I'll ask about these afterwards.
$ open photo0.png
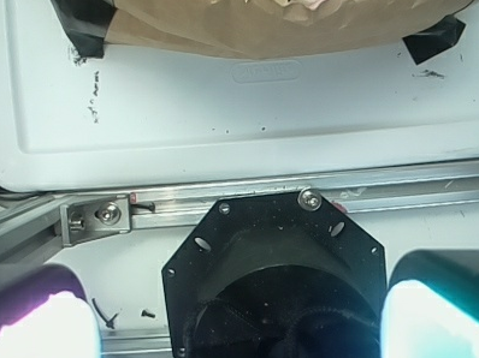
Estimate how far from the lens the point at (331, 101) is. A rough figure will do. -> 12 inches
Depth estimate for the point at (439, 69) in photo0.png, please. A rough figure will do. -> 12 inches
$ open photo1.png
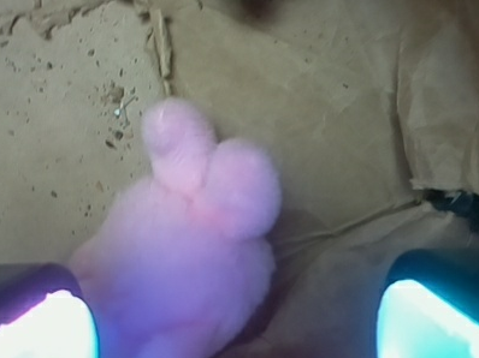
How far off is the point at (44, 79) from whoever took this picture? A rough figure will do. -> 5 inches
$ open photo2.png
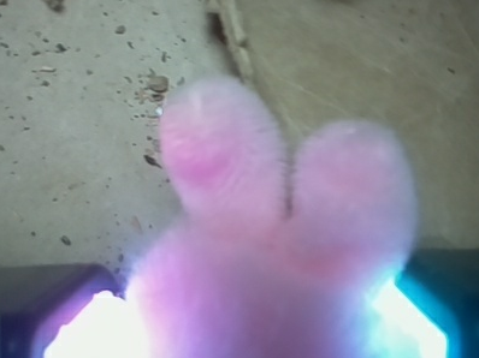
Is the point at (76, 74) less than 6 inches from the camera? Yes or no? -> yes
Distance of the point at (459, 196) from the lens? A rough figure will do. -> 4 inches
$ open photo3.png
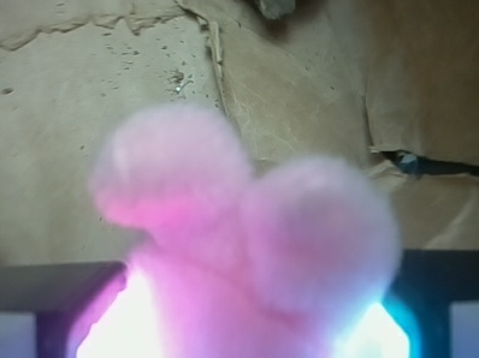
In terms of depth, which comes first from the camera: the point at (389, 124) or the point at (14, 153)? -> the point at (14, 153)
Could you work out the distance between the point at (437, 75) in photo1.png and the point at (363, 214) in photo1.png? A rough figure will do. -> 2 inches
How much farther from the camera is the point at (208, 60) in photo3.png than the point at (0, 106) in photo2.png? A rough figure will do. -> 4 inches
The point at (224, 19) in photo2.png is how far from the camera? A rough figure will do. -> 4 inches
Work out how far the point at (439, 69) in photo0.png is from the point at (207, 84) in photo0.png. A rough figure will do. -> 7 inches
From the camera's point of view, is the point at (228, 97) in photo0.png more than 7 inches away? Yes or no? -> yes
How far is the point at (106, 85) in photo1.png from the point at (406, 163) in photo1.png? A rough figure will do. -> 4 inches
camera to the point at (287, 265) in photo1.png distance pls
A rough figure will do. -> 5 inches
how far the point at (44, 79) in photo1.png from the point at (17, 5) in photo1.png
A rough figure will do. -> 1 inch
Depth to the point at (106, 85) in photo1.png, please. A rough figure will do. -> 5 inches
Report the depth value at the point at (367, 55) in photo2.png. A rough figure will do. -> 4 inches
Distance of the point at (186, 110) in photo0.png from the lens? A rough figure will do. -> 11 inches
